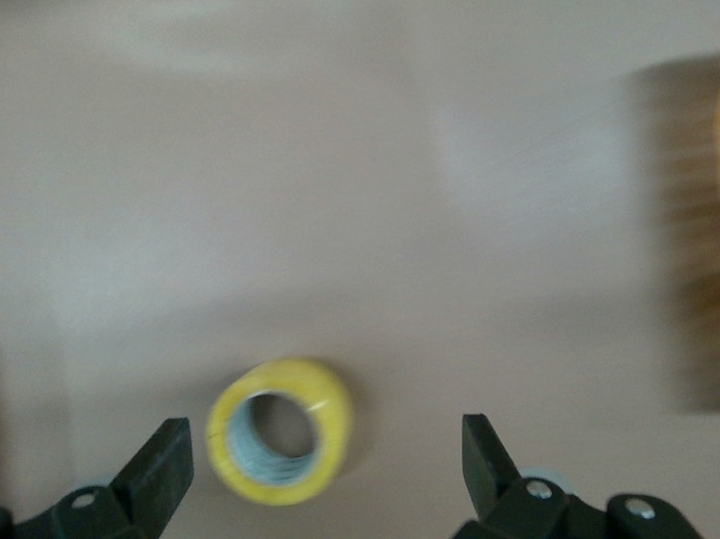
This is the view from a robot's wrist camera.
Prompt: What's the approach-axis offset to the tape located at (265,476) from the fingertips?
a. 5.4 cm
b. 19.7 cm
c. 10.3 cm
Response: b

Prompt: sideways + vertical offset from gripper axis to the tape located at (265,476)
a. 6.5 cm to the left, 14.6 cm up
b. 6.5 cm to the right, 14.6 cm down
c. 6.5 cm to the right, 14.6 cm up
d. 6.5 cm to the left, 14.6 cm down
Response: d

